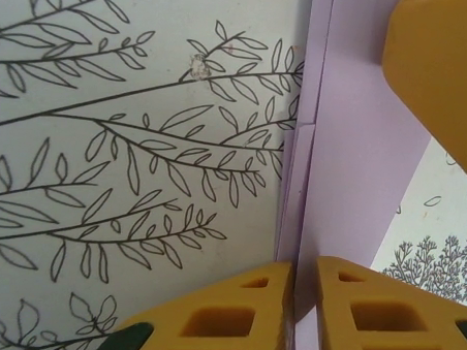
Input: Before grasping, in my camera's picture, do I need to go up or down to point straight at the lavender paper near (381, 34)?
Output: Up.
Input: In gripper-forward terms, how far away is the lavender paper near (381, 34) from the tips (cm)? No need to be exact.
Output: 2 cm.
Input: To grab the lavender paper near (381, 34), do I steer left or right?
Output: Right.
